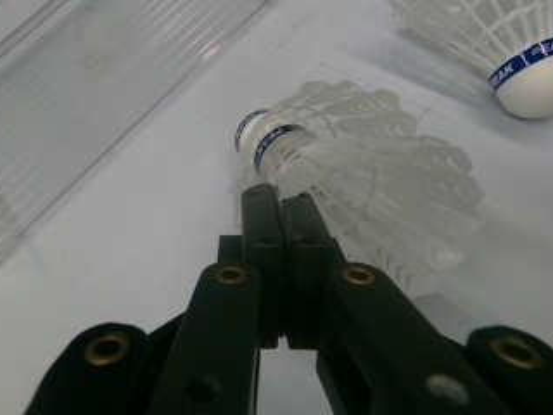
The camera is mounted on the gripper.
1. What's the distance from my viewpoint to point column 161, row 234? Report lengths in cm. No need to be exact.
About 17 cm.
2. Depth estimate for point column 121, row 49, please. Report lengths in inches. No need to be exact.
About 10 in from the camera.
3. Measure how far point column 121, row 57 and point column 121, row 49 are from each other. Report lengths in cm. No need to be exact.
approx 1 cm
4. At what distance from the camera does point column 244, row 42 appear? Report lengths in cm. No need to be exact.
Its depth is about 22 cm.
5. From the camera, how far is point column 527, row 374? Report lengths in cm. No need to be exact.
Roughly 5 cm.
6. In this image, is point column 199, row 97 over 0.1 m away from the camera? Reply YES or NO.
YES.
